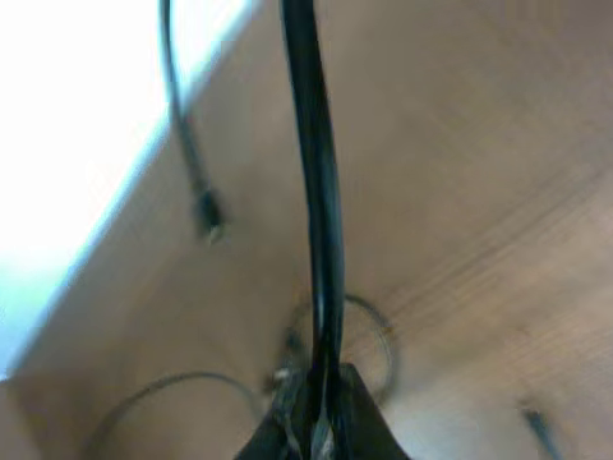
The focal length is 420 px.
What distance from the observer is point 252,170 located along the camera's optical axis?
1.763 ft

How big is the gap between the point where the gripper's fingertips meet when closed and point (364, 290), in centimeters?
36.8

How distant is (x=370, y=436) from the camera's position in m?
0.061

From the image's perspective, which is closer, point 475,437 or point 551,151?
point 551,151

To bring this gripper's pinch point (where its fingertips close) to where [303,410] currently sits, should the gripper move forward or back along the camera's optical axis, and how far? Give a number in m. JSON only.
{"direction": "back", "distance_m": 0.025}

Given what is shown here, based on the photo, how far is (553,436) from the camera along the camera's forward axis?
35.7 cm

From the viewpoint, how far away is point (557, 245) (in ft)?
1.135

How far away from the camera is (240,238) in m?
0.555

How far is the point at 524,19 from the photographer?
349 millimetres

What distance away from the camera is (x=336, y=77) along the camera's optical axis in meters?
0.459

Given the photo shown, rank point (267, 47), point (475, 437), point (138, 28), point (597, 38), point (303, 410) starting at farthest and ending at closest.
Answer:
point (267, 47), point (138, 28), point (475, 437), point (597, 38), point (303, 410)

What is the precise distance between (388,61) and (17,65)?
372 mm

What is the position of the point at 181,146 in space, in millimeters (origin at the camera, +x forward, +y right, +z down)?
(609, -179, -121)

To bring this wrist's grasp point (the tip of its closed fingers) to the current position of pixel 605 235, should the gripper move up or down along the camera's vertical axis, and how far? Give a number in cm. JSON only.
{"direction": "up", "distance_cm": 3.0}

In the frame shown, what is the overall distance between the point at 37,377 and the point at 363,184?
877mm

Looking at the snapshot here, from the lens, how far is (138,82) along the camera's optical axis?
20.37 inches

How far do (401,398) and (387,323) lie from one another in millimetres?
81

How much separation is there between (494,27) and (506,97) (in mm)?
65

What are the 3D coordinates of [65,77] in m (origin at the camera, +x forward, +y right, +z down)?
(0.461, -0.260, -0.166)

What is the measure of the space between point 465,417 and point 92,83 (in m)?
0.541

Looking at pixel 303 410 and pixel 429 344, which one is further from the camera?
pixel 429 344

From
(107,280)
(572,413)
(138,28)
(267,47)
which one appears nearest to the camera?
(572,413)

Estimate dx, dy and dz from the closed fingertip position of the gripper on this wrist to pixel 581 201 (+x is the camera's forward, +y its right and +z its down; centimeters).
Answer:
(23.9, 22.6, -5.9)

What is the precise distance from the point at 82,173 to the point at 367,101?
1.342 ft

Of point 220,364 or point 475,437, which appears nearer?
point 475,437

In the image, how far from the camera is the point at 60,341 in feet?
2.800

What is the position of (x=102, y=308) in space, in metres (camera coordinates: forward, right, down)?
(0.755, -0.361, 0.140)
